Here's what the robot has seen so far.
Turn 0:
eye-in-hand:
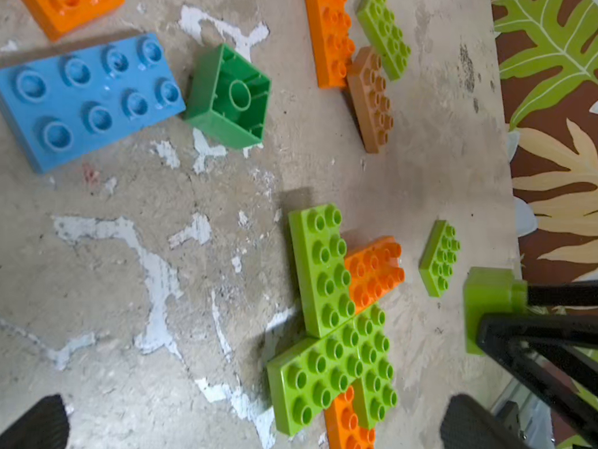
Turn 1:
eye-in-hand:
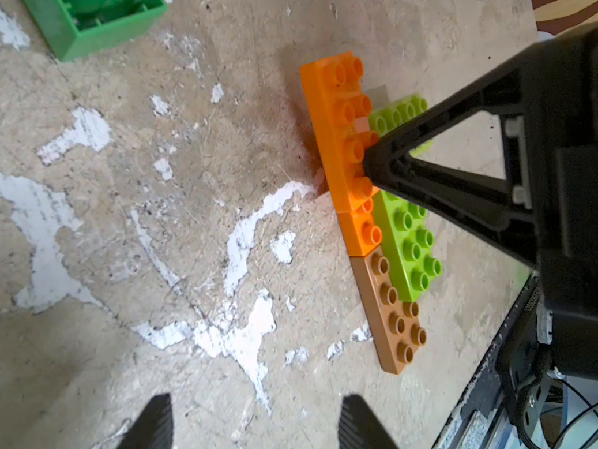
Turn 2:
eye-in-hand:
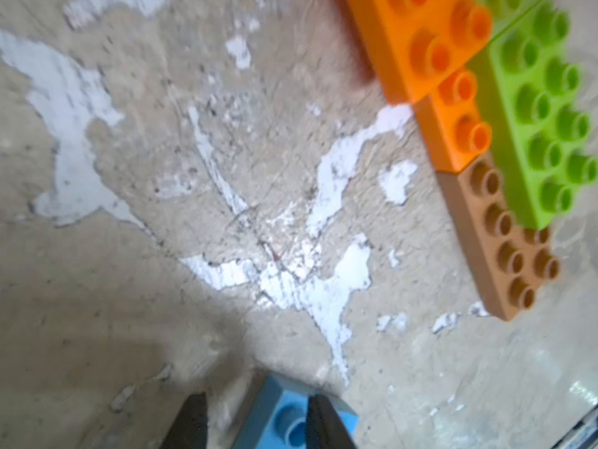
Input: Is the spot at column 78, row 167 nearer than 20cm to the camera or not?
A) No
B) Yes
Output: B) Yes
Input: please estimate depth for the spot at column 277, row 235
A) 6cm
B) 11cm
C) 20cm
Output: B) 11cm
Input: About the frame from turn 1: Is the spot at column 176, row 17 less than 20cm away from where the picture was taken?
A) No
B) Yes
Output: B) Yes
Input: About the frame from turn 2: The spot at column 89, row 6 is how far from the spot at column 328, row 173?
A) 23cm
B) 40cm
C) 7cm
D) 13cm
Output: C) 7cm
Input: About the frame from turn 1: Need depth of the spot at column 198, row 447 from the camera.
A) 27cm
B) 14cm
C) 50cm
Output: B) 14cm
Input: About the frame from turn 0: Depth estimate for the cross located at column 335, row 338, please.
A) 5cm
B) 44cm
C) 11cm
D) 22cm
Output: D) 22cm
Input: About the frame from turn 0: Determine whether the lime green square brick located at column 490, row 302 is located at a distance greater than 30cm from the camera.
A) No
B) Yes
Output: A) No
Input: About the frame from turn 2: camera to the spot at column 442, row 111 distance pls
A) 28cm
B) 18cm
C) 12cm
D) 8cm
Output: C) 12cm
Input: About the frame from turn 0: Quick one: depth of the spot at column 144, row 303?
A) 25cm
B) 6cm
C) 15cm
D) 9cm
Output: C) 15cm
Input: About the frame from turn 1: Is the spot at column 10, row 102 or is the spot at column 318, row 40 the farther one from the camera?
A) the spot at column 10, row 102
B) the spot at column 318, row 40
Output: B) the spot at column 318, row 40
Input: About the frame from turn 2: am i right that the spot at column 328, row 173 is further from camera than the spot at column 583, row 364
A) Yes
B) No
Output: B) No
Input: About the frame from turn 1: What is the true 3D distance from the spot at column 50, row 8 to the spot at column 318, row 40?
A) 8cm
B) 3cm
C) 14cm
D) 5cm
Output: C) 14cm
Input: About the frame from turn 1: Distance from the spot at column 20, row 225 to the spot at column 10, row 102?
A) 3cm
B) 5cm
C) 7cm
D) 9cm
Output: A) 3cm
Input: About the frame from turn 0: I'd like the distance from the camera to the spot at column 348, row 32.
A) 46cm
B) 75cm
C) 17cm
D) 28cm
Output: D) 28cm
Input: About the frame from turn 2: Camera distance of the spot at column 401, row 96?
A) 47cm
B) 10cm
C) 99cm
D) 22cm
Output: B) 10cm
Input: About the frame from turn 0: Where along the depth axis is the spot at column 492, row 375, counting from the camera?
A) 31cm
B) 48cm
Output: B) 48cm
